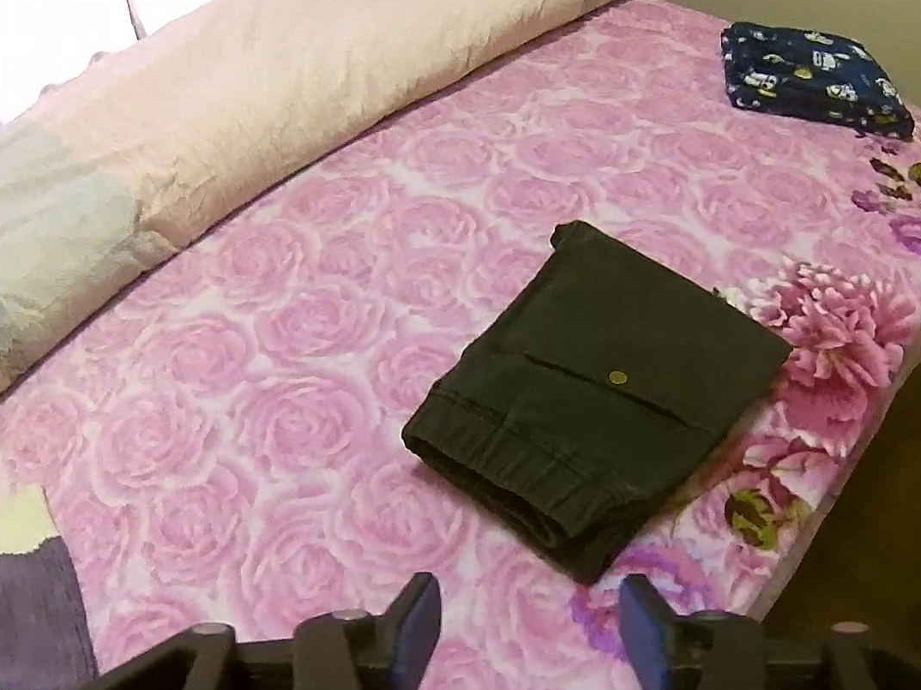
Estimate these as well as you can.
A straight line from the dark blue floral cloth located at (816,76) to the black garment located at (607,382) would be 75.4 cm long.
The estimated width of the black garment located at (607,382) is 20.3 cm.
